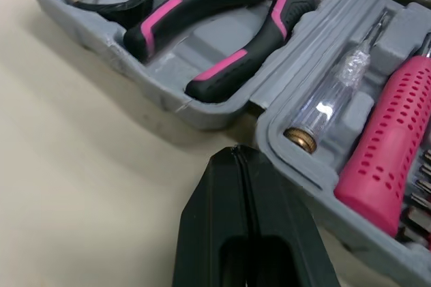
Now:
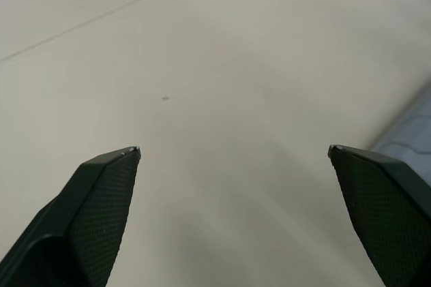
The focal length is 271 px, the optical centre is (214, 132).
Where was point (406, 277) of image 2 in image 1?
on the gripper
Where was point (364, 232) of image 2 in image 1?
on the gripper
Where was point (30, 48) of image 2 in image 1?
out of view
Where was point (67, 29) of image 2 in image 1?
out of view
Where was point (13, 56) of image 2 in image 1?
out of view
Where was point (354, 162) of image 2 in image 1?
on the gripper
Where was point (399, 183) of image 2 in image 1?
on the gripper
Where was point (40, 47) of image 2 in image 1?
out of view
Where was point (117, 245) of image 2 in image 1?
on the gripper
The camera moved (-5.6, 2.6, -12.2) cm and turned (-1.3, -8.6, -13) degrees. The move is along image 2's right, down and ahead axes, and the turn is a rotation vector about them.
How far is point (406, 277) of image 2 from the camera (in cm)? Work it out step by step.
Match in image 1: it moves with the camera, so can't triangulate
Depth by eye ≈ 6.4 cm
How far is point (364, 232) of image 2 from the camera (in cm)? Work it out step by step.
Match in image 1: it moves with the camera, so can't triangulate
Depth by eye ≈ 8.1 cm
